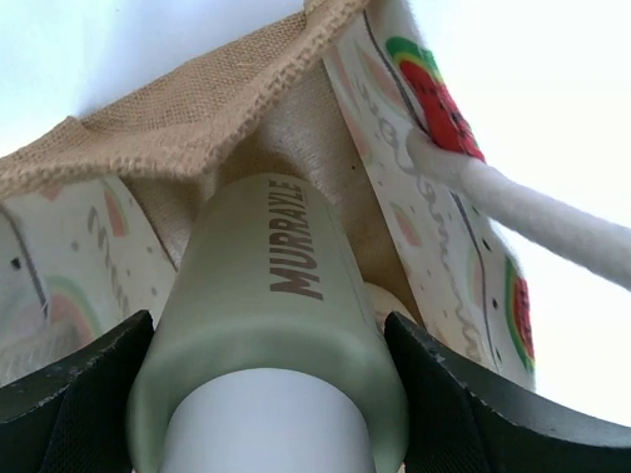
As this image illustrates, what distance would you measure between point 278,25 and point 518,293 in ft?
0.57

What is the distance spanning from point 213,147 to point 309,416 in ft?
0.20

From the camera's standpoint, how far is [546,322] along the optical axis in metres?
0.32

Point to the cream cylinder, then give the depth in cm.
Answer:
(282, 309), 11.0 cm

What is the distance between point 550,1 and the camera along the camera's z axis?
260 mm

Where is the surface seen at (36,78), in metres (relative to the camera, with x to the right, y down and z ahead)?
(-0.136, -0.077, 0.231)

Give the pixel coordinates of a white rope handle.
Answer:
[557,228]

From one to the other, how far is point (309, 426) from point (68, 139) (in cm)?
18.7

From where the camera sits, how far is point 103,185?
201 millimetres

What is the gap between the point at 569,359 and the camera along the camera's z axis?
329mm

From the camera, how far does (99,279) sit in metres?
0.17

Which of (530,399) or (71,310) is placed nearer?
(530,399)

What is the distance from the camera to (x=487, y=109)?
271 mm

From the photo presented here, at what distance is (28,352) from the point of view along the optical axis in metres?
0.12

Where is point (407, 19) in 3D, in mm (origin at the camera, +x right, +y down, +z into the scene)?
(20, -46, 107)

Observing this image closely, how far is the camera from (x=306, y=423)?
0.300 feet

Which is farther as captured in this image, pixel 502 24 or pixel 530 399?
pixel 502 24

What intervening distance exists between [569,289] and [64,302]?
0.948ft

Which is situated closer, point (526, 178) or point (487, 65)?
point (487, 65)
